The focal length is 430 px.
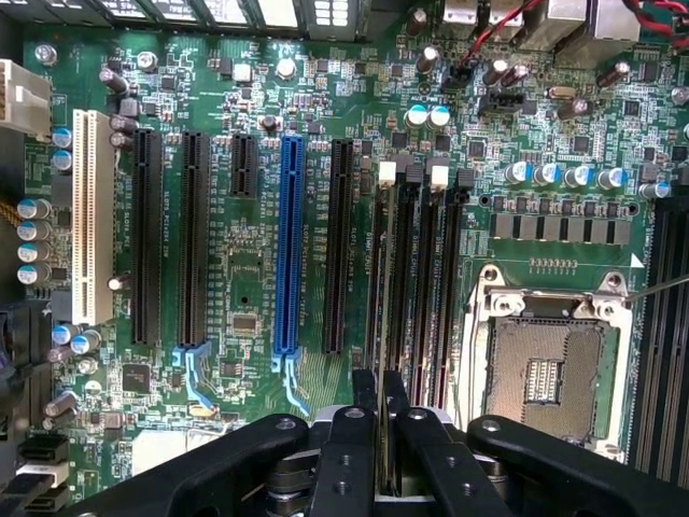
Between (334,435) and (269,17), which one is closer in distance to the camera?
(334,435)

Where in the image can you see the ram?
(384, 451)

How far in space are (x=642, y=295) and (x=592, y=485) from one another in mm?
127

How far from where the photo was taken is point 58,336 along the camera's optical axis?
0.582 feet

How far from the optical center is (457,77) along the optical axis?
0.167 metres

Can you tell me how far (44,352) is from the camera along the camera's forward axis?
180mm

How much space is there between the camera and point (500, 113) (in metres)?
0.182

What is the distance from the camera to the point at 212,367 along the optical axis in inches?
7.43

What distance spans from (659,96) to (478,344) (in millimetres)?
133

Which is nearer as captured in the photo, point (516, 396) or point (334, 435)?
point (334, 435)

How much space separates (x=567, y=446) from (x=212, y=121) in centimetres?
17.1

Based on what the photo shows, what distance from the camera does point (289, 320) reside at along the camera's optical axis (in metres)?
0.178

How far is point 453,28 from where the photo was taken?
0.168m

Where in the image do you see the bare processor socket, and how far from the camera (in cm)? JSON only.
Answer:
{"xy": [543, 373], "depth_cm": 18.9}

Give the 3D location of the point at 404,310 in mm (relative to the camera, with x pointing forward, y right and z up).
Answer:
(184, 26, -20)

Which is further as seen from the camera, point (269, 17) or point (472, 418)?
point (472, 418)

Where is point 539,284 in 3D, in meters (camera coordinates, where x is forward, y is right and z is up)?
(0.187, 0.087, -0.010)

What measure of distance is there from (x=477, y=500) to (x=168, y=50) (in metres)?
0.194

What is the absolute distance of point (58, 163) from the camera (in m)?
0.172
